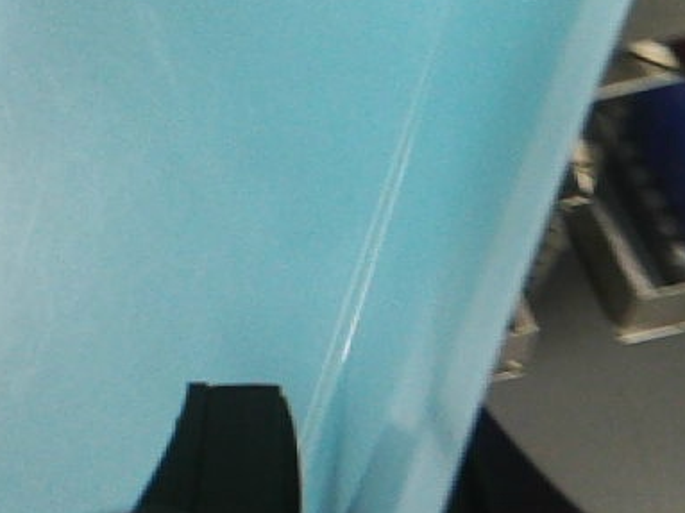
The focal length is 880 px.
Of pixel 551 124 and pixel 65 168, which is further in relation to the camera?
pixel 65 168

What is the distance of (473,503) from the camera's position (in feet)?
0.27

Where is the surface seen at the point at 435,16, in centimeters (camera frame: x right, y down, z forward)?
(1.8, -4.6, 17.0)

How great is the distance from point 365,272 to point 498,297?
72mm

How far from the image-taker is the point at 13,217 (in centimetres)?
16.0

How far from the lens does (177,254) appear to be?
164mm

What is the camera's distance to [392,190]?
0.532ft

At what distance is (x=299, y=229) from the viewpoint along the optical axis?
6.53 inches

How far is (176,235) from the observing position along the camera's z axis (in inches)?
6.48

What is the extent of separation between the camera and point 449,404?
0.09 m

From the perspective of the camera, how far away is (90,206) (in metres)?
0.16

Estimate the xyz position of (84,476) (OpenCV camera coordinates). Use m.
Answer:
(-0.045, 0.038, 0.157)

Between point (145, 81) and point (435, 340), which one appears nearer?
point (435, 340)

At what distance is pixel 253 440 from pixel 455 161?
56 mm

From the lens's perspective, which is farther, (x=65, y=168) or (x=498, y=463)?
(x=65, y=168)

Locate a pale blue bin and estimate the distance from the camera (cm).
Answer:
(108, 163), 16.5 cm

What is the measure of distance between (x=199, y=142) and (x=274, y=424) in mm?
84
